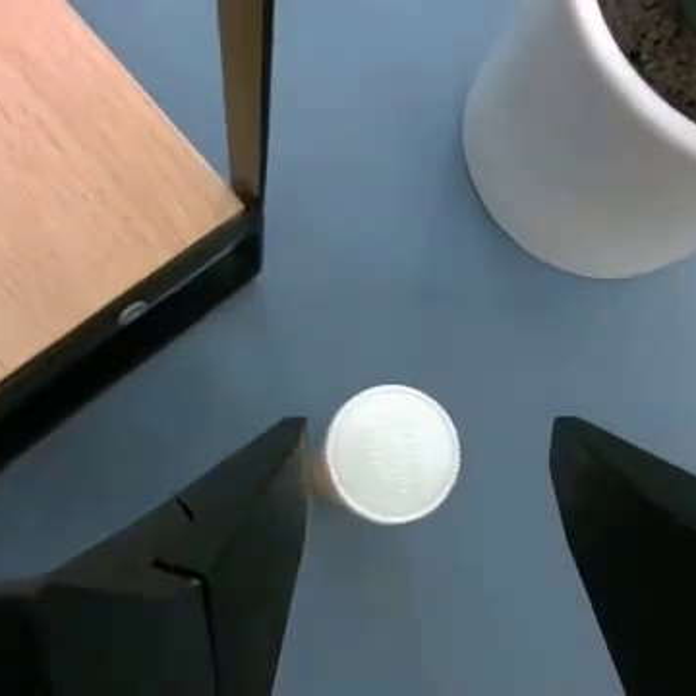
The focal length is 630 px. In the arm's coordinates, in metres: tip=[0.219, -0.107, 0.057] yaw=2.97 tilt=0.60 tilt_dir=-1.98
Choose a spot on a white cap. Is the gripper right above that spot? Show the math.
White cap: pixel (387, 464)
Going straight down, the gripper lands at: (420, 462)
Gap right in the picture: about -0.007 m
Gap up in the picture: about 0.000 m
Picture right, in the arm's axes = (cos(yaw), sin(yaw)) = (cos(2.97), sin(2.97)) = (-0.985, 0.171)
Picture up, in the arm's axes = (-sin(yaw), cos(yaw)) = (-0.171, -0.985)
Move = gap right * picture right + gap up * picture up = -0.007 * (-0.985, 0.171) + 0.000 * (-0.171, -0.985) = (0.007, -0.001) m
Goal = tip + move = (0.219, -0.107) + (0.007, -0.001) = (0.226, -0.108) m
Distance to move = sqrt(0.007^2 + (-0.001)^2) = 0.007 m
Lined up (within 0.02 m)? 0.007 < 0.02, so yes
